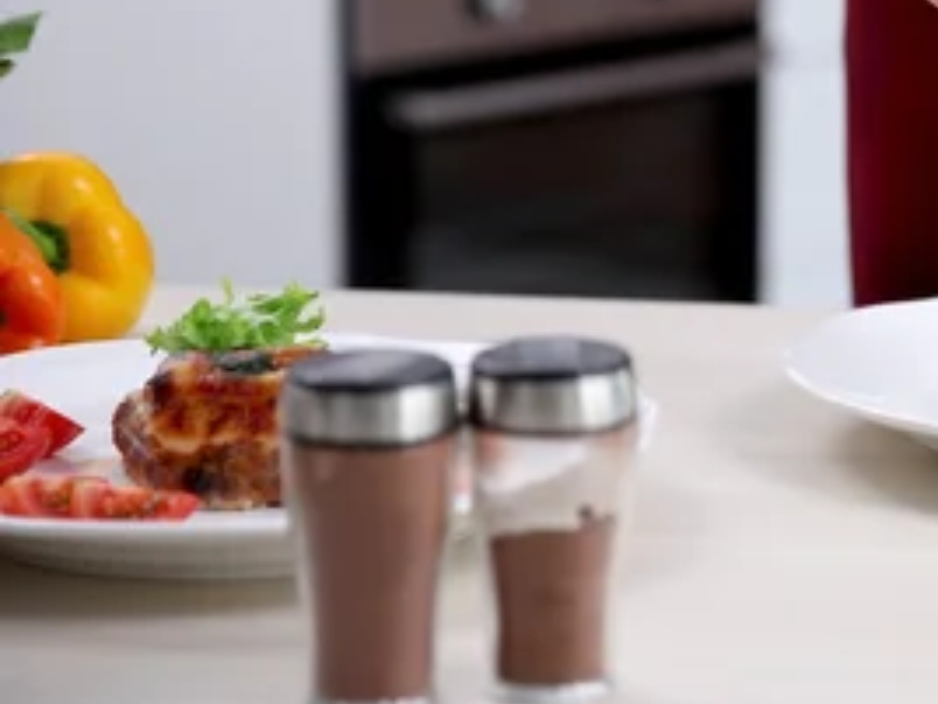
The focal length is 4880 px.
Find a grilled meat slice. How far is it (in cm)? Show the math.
Location: (208, 425)
Edge pixels: (124, 464), (316, 352)
Apparent span = √((316 - 124)² + (464 - 352)²) = 222 px
Actual span ≈ 7.7 cm
Depth = focal length · actual span / apparent span = 4880 · 7.7 / 222 = 169.3 cm
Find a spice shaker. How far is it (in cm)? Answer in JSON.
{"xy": [551, 506], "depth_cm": 149.7}
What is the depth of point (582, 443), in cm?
148.5
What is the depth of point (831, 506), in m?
1.785
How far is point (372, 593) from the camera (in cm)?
150.1
